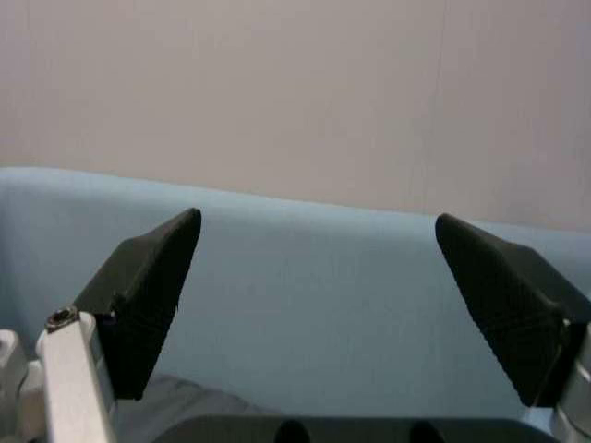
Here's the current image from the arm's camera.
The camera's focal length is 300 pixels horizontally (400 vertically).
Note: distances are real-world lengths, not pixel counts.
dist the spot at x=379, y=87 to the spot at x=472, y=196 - 27.7 centimeters.
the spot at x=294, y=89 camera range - 69.8 centimeters.
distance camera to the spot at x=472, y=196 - 66.5 centimeters.
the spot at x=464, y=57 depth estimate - 63.3 centimeters.
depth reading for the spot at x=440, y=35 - 63.5 centimeters.
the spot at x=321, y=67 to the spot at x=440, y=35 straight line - 25.5 centimeters.
